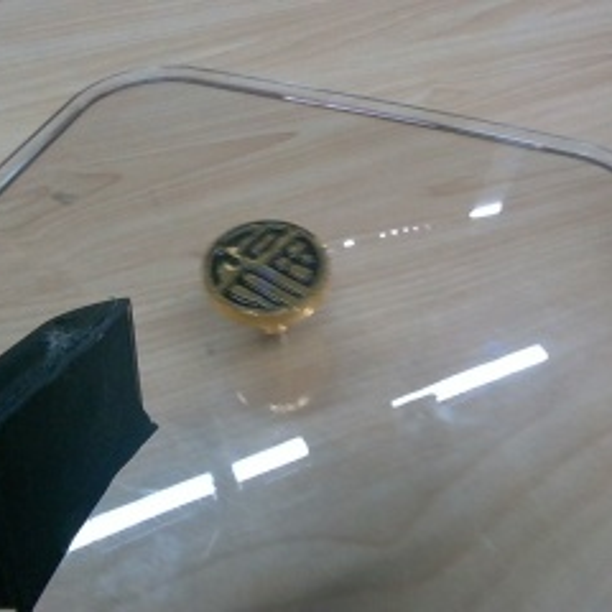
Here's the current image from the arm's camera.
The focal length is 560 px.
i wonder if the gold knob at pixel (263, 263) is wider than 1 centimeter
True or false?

true

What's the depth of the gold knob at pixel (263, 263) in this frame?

14.4 centimeters

